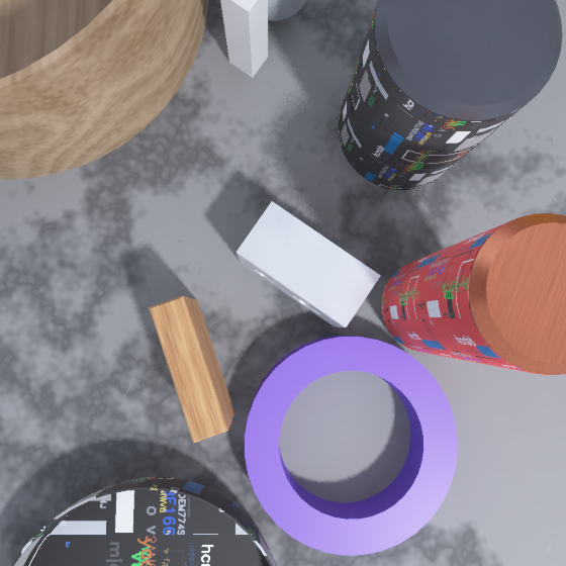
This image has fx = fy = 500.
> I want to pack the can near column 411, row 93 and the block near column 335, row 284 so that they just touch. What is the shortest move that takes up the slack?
5.0 cm
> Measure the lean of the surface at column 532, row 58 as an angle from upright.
90°
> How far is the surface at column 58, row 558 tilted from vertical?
90°
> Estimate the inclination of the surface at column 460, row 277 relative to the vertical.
0°
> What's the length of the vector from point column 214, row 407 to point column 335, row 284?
8.3 cm
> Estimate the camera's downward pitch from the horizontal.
85°
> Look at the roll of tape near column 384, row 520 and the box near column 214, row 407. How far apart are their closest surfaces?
0.8 cm
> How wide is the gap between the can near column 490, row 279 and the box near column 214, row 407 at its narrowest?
9.7 cm
